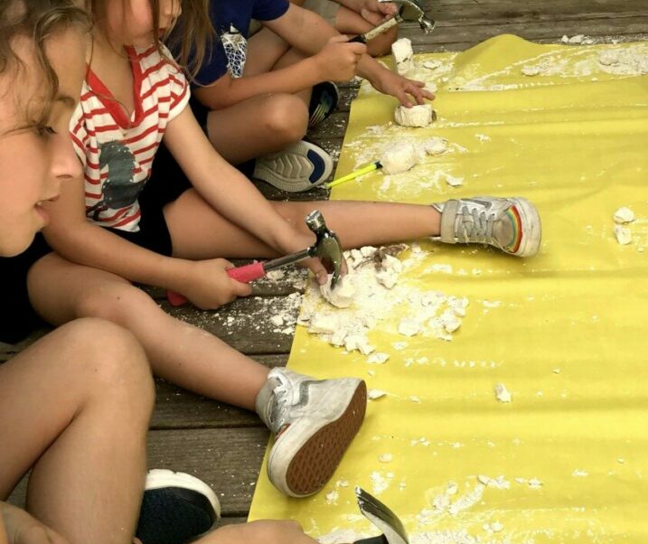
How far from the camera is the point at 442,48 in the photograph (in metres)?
2.86

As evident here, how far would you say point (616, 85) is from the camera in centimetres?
244

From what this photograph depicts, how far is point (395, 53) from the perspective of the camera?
2.61 meters

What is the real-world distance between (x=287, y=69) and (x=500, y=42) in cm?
93

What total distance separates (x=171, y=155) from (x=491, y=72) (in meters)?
1.16

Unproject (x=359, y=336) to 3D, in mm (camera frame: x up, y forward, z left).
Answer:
(-122, 1677, -67)

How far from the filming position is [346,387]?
1.45m

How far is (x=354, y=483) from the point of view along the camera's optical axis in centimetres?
141

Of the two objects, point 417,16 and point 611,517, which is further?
point 417,16

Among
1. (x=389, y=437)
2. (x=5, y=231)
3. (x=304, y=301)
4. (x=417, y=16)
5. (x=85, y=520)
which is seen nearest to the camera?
(x=5, y=231)

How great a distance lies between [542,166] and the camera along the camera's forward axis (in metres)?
2.15

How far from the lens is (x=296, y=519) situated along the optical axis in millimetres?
1357

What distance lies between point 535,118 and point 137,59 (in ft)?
3.68

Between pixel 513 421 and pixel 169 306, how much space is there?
0.77 metres

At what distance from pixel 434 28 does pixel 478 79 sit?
0.49 m

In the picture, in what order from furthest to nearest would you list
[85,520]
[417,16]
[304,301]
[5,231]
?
1. [417,16]
2. [304,301]
3. [85,520]
4. [5,231]

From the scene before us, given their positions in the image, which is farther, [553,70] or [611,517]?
[553,70]

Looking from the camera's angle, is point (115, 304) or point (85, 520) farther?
point (115, 304)

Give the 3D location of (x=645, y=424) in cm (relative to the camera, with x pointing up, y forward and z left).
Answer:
(-25, 144, -53)

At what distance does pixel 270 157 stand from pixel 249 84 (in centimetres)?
19

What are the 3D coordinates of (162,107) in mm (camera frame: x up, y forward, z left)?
(322, 1730, 315)

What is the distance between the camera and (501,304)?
1739 millimetres

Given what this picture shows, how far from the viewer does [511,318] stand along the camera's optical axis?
1704mm
